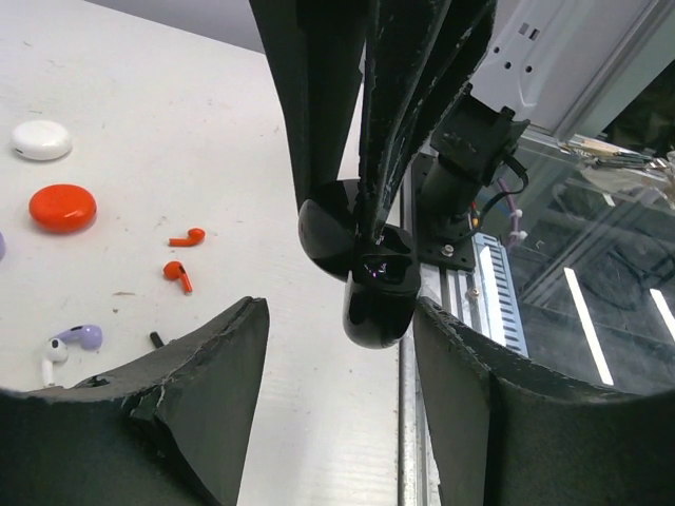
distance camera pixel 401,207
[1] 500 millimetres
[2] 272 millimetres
[1]
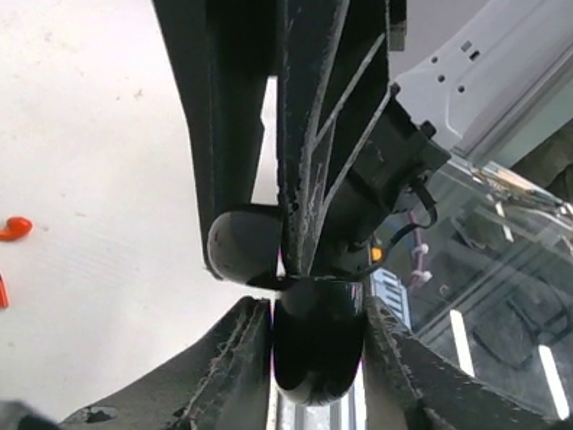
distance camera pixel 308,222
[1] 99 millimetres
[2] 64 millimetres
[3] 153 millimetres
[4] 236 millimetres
[3]
